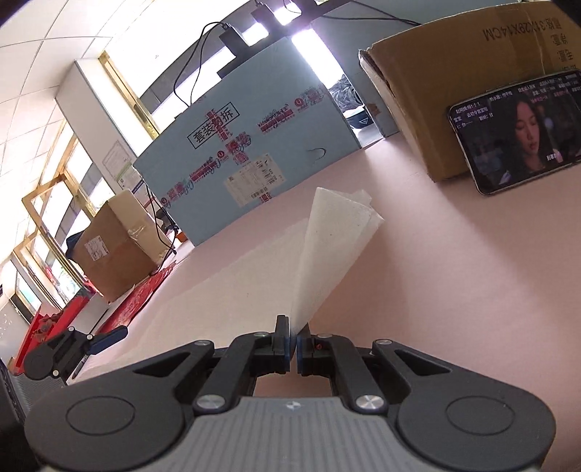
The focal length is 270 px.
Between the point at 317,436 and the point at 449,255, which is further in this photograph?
the point at 449,255

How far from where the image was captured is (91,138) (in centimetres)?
176.2

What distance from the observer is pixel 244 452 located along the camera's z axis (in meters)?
0.041

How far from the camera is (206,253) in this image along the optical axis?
537 mm

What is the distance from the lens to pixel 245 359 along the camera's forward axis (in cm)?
7.8

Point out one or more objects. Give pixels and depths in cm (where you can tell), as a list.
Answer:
- cardboard box [454,91]: 15.1 cm
- pink tabletop [454,291]: 13.2 cm
- phone [519,131]
- blue carton [254,153]: 52.7 cm
- white shopping bag [327,254]

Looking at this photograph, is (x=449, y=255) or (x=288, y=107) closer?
(x=449, y=255)

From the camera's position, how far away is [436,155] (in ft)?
0.651

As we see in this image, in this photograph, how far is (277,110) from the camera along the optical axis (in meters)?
0.473

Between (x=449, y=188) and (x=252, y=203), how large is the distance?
0.445m

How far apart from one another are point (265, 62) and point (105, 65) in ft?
8.722

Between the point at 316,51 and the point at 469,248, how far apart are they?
18.81 inches

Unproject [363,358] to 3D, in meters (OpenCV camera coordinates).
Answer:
(0.025, 0.034, 0.086)

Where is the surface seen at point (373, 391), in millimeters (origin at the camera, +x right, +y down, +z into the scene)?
(20, 33, 59)

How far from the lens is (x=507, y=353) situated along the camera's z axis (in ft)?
0.281

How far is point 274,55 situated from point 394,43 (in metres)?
0.370

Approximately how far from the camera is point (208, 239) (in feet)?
2.135
